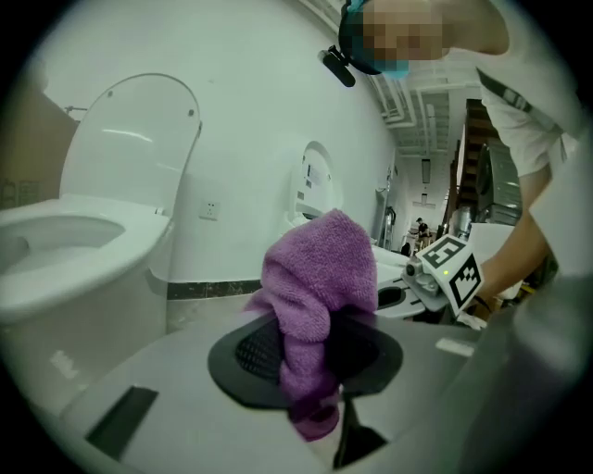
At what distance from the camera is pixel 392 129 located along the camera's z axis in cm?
191.2

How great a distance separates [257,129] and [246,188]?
331mm

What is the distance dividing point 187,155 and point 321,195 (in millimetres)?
751

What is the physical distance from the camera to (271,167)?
0.726 metres

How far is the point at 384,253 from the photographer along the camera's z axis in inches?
16.34

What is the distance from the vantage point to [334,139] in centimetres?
101.6

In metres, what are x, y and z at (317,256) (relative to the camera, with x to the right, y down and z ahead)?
(0.012, 0.012, 0.084)

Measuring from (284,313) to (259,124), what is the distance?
86.8cm

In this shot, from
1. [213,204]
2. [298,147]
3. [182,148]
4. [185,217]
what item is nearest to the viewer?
[182,148]

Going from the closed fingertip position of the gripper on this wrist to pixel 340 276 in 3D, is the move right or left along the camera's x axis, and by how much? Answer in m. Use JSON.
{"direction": "right", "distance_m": 0.018}

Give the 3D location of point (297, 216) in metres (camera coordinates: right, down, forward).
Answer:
(0.003, -0.098, 0.664)

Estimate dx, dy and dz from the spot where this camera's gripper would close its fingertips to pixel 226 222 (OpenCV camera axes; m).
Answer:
(-0.350, -0.121, 0.524)

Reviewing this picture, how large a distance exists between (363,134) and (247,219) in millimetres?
1633

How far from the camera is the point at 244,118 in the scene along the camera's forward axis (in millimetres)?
559

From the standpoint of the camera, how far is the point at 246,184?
65.6 cm

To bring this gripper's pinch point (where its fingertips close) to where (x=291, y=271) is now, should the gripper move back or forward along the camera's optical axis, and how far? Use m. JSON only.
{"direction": "back", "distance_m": 0.022}

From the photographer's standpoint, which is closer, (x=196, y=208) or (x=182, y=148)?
(x=182, y=148)

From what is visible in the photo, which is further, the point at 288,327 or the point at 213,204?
the point at 213,204

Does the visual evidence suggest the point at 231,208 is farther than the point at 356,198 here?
No

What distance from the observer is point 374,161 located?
1616 mm

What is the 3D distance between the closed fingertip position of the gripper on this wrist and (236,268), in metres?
0.701

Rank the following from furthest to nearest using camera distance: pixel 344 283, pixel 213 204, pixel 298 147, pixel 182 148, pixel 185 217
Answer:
1. pixel 298 147
2. pixel 213 204
3. pixel 185 217
4. pixel 182 148
5. pixel 344 283

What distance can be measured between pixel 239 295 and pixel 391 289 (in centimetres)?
78.1

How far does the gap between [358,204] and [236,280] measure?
1376 mm

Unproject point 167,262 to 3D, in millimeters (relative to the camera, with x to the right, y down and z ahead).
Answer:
(-406, 81, 341)

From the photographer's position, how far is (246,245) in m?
0.727

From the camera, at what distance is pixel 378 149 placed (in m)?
1.655
